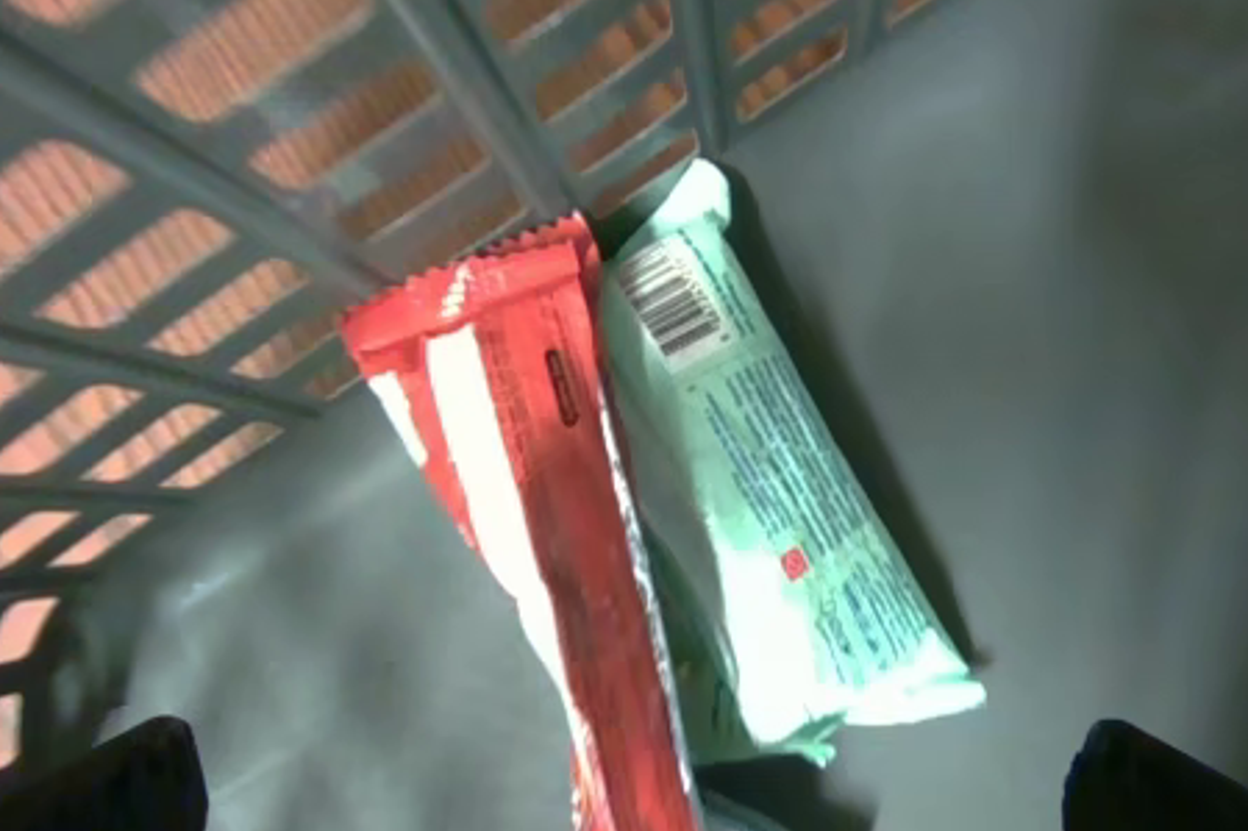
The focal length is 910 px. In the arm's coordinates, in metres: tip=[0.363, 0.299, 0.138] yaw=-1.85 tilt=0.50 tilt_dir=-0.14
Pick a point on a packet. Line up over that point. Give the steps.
Packet: at (787, 579)
Spot straight below the gripper: (652, 663)
Gap right in the picture ≈ 0.025 m
Gap up in the picture ≈ 0.012 m
Picture right, in the arm's axes = (cos(yaw), sin(yaw)) = (cos(-1.85), sin(-1.85)) = (-0.276, -0.961)
Picture up, in the arm's axes = (-sin(yaw), cos(yaw)) = (0.961, -0.276)
Move = gap right × picture right + gap up × picture up = 0.025 × (-0.276, -0.961) + 0.012 × (0.961, -0.276) = (0.005, -0.027) m
New position = tip + move = (0.363, 0.299) + (0.005, -0.027) = (0.368, 0.272) m
Length of the move = √(0.005² + (-0.027)²) = 0.027 m
Already lined up (within 0.02 m)? 0.027 ≥ 0.02, so no
